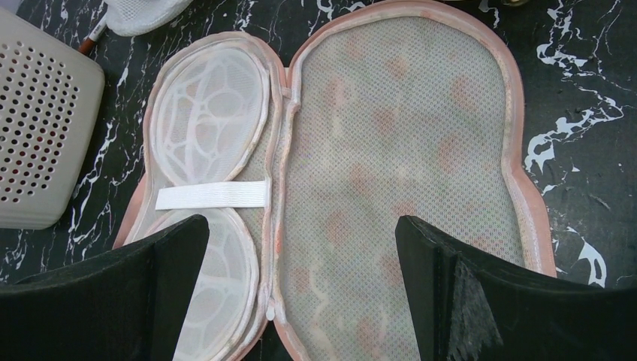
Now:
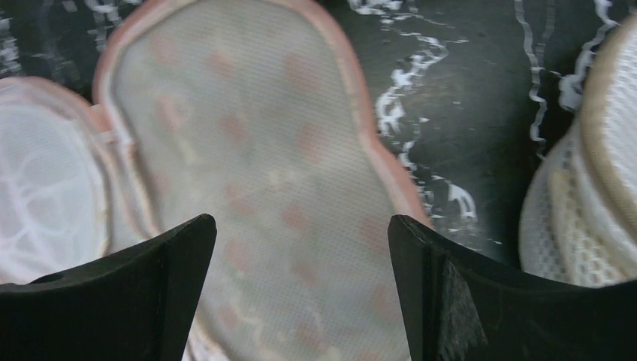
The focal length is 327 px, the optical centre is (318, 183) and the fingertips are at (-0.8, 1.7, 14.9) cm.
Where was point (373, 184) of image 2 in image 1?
[499, 209]
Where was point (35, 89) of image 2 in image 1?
[255, 43]
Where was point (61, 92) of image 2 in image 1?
[270, 50]
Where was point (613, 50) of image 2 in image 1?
out of view
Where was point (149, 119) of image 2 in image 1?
[319, 92]
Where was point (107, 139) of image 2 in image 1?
[284, 93]
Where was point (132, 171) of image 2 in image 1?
[289, 122]
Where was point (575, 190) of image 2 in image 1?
out of view
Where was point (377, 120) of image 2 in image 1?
[524, 155]
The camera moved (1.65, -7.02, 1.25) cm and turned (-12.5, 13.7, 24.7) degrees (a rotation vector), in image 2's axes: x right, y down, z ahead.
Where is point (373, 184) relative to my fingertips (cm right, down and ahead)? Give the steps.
Same point in image 1: (499, 209)
Lens distortion: small
Without the rotation = (499, 209) rotated by (12.5, -13.7, -24.7) degrees = (393, 83)
Parallax in y = 83 − 184 = -101 px
Pixels from centre = 83 − 183 = -100 px
Depth = (focal length × move down − pixels from centre × move ahead) ÷ parallax = (327 × (-7.02) − (-100) × 1.25) ÷ (-101) = (-2295.54 − (-125)) ÷ (-101) = -2170.54 ÷ (-101) = 21.5 cm
Right of the camera = (x − centre x) × depth ÷ focal length = (373 − 318) × 21.5 ÷ 327 = 3.6 cm
Down from the camera = (y − centre y) × depth ÷ focal length = (184 − 183) × 21.5 ÷ 327 = 0.1 cm
From the fingertips = (right, down, depth) − fingertips = (3.6, 0.1, 21.5) − (-0.8, 1.7, 14.9) = (4.4, -1.6, 6.6) cm
Between the fingers? no
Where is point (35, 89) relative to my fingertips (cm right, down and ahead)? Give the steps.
Same point in image 1: (255, 43)
Lens distortion: small
Without the rotation = (255, 43) rotated by (12.5, -13.7, -24.7) degrees = (70, -1)
Parallax in y = -1 − 89 = -90 px
Pixels from centre = -1 − 183 = -184 px
Depth = (focal length × move down − pixels from centre × move ahead) ÷ parallax = (327 × (-7.02) − (-184) × 1.25) ÷ (-90) = (-2295.54 − (-230)) ÷ (-90) = -2065.54 ÷ (-90) = 23.0 cm
Right of the camera ≈ -20.2 cm
Down from the camera ≈ -6.8 cm
From the fingertips = (right, down, depth) − fingertips = (-20.2, -6.8, 23.0) − (-0.8, 1.7, 14.9) = (-19.4, -8.5, 8.1) cm
Between the fingers? no
